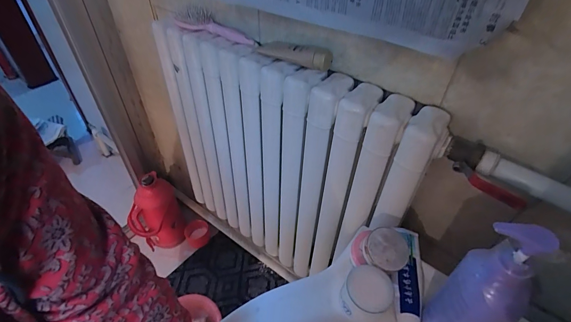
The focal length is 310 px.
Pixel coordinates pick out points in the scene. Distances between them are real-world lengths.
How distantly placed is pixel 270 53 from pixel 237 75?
88 mm

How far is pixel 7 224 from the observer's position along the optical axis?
19.4 centimetres

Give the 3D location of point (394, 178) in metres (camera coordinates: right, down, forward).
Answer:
(0.193, 0.031, 0.545)

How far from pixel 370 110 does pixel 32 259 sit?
0.472 m

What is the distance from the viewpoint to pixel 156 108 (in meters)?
1.285

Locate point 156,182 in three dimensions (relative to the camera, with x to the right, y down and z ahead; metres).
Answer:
(-0.540, 0.090, 1.295)

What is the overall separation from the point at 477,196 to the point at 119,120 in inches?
49.11

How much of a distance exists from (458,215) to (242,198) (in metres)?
0.622

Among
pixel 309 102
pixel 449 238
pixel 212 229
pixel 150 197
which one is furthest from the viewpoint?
pixel 212 229

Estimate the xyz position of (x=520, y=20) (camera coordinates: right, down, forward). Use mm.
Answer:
(287, -171, 378)

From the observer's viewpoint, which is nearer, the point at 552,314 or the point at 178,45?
the point at 552,314

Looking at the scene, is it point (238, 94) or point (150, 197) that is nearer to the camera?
point (238, 94)

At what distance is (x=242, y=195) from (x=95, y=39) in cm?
74.8

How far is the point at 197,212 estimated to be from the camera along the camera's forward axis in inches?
57.93

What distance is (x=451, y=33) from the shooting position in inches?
16.38

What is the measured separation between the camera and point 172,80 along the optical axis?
85.7 centimetres

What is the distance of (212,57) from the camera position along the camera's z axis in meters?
0.676

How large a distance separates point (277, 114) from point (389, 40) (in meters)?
0.275

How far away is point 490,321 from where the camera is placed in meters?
0.353

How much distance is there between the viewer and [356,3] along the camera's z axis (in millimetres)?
461

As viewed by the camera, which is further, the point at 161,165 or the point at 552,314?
the point at 161,165

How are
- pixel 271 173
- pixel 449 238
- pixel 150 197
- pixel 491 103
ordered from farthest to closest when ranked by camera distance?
pixel 150 197, pixel 271 173, pixel 449 238, pixel 491 103

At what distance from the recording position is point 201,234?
1.501 meters
